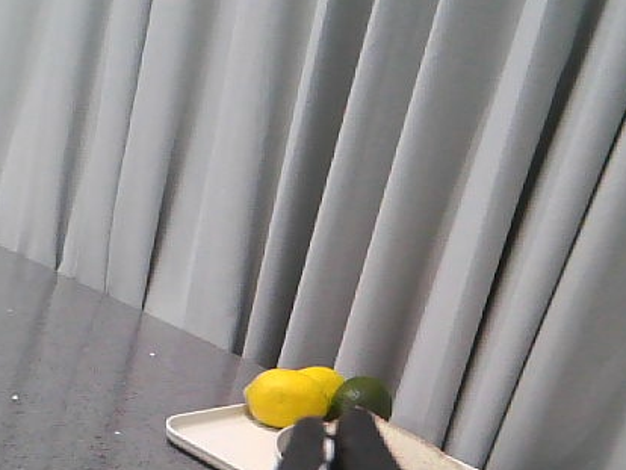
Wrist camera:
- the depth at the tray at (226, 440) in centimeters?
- 71.2 cm
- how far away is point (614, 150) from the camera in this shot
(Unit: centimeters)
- 78.6 cm
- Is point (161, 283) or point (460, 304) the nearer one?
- point (460, 304)
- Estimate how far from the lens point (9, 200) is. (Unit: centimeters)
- 140.2 cm
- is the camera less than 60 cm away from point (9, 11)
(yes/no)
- no
